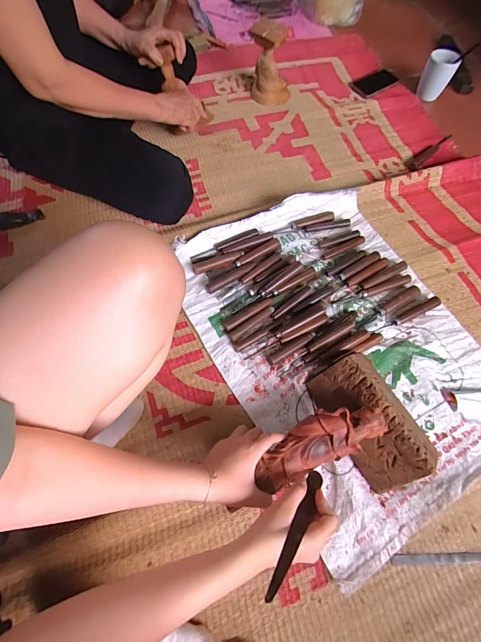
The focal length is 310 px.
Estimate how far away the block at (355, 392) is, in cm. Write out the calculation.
Edges: (333, 363), (413, 482)
Physical size parallel to the image plane: about 23.9 cm
Size in the image = sqrt((413 - 333)^2 + (482 - 363)^2) = 143 px
Distance from the camera = focal length * physical size / size in the image = 310 * 23.9 / 143 = 51.8 cm
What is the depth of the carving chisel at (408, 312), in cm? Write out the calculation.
Edges: (370, 330), (440, 300)
Physical size parallel to the image plane: about 15.4 cm
Size in the image = sqrt((440 - 370)^2 + (330 - 300)^2) = 76 px
Distance from the camera = focal length * physical size / size in the image = 310 * 15.4 / 76 = 62.8 cm
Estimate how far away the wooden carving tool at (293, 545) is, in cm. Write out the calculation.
Edges: (317, 471), (270, 603)
Physical size parallel to the image plane: about 16.8 cm
Size in the image = sqrt((317 - 270)^2 + (603 - 471)^2) = 140 px
Distance from the camera = focal length * physical size / size in the image = 310 * 16.8 / 140 = 37.2 cm
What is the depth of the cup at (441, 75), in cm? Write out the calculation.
Edges: (450, 49), (422, 101)
Physical size parallel to the image plane: about 17.6 cm
Size in the image = sqrt((450 - 422)^2 + (101 - 49)^2) = 59 px
Distance from the camera = focal length * physical size / size in the image = 310 * 17.6 / 59 = 92.5 cm
